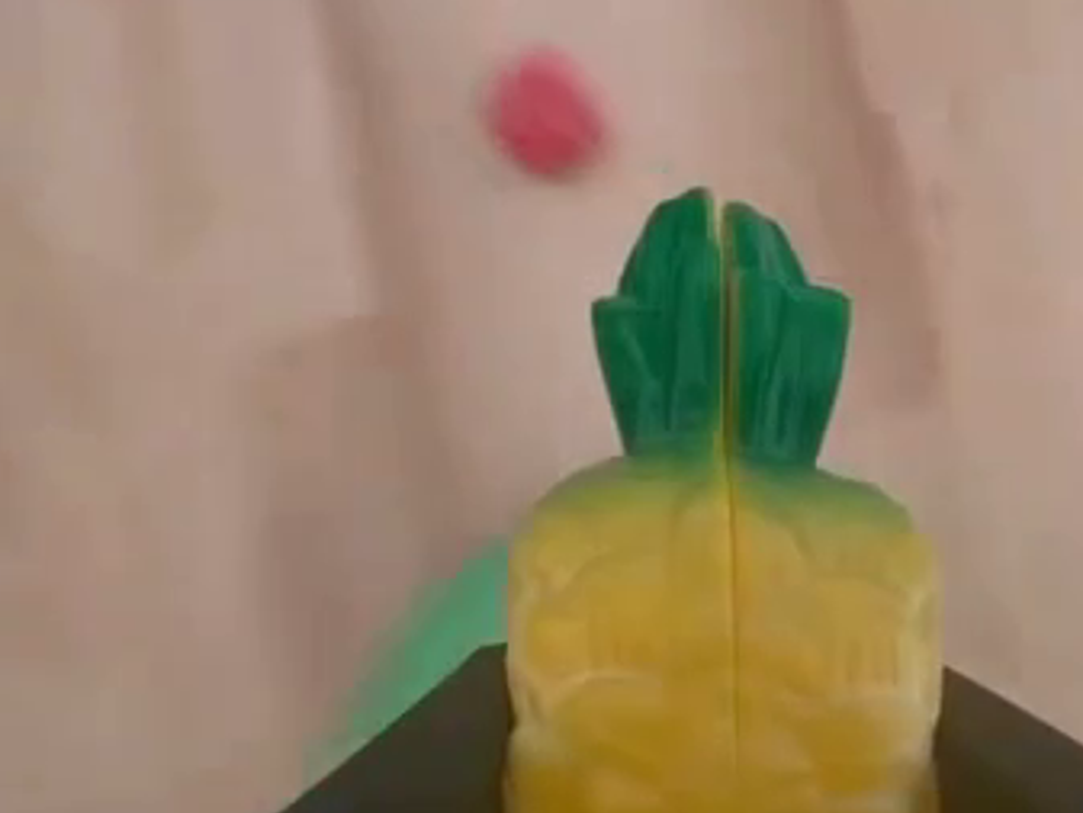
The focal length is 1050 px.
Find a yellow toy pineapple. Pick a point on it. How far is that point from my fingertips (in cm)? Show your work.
Where the fingertips would meet: pixel (703, 678), depth ≈ 10.9 cm
Yellow toy pineapple: pixel (721, 769), depth ≈ 8.4 cm
Forward = object depth - fingertip depth = 8.4 - 10.9 = -2.5 cm
Right of the fingertips ≈ -0.1 cm
Down from the fingertips ≈ 0.3 cm
Distance = √(forward² + right² + down²) = √((-2.5)² + (-0.1)² + 0.3²) = 2.5 cm
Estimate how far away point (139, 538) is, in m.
0.292
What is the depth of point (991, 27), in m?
0.257
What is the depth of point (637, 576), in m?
0.089
